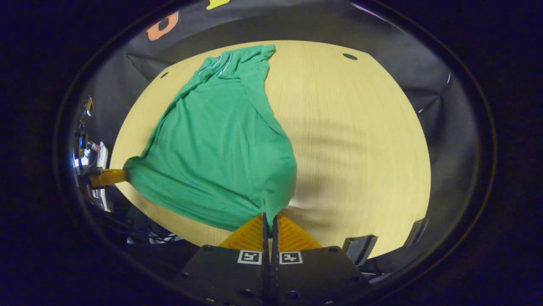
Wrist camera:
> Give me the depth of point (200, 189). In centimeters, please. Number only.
18.7
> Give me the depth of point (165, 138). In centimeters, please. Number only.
22.6
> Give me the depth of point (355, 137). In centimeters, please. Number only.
18.9
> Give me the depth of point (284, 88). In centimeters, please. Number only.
24.1
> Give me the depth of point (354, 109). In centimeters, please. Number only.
20.6
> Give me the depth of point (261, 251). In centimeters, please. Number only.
7.3
